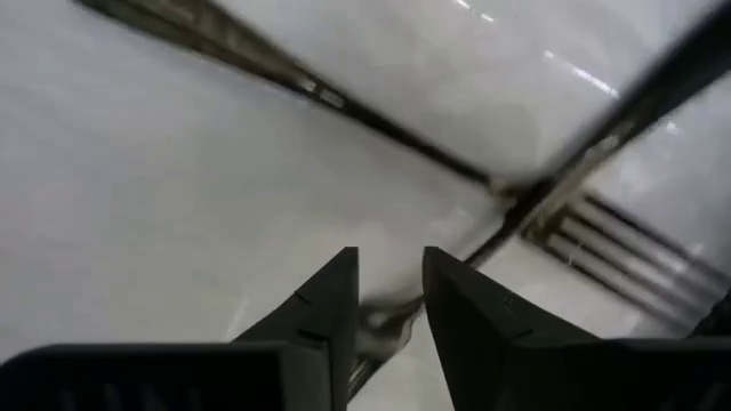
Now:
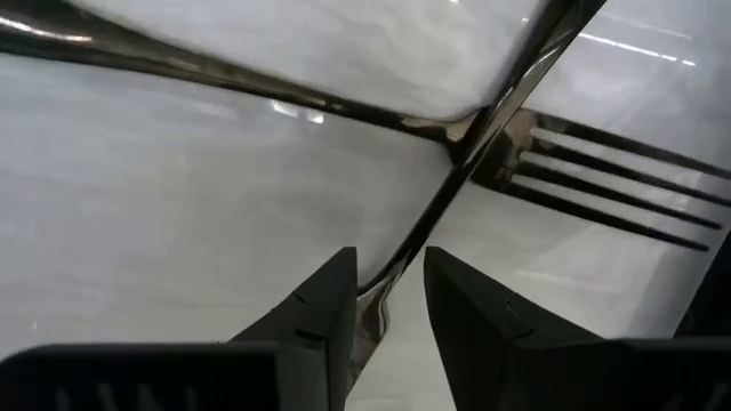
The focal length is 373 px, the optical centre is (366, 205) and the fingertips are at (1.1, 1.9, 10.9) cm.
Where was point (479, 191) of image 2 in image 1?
[522, 244]
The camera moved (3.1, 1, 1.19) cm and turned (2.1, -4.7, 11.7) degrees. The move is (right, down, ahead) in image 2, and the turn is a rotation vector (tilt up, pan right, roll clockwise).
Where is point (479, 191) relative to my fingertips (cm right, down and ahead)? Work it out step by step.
Same point in image 1: (522, 244)
Lens distortion: small
With the camera's turn undone = (522, 244) rotated by (-2.1, 4.7, -11.7) degrees = (566, 223)
Shift in x = 566 - 479 = 87 px
Pixels from centre = 566 - 366 = 200 px
Depth = (focal length * move right - pixels from centre * move ahead) / shift = (373 * 3.1 - 200 * 1.19) / 87 = (1156.3 - 238) / 87 = 918.3 / 87 = 10.6 cm
Right of the camera = (x - centre x) * depth / focal length = (479 - 366) * 10.6 / 373 = 3.2 cm
Down from the camera = (y - centre y) * depth / focal length = (191 - 205) * 10.6 / 373 = -0.4 cm
From the fingertips = (right, down, depth) - fingertips = (3.2, -0.4, 10.6) - (1.1, 1.9, 10.9) = (2.1, -2.3, -0.3) cm
Would closing now pinch that exact spot? no
